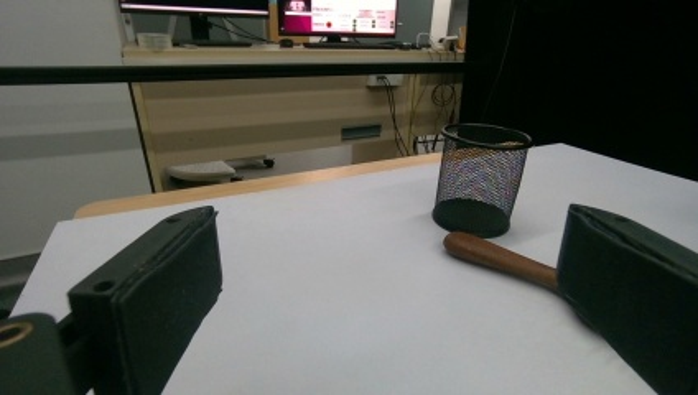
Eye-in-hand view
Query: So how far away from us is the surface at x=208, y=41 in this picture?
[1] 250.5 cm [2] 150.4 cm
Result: 2
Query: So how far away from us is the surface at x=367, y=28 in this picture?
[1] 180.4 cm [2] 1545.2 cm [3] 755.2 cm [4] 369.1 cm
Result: 1
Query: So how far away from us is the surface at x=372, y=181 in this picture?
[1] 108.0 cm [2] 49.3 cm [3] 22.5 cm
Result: 2
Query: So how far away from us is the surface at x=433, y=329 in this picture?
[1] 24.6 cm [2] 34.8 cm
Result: 1
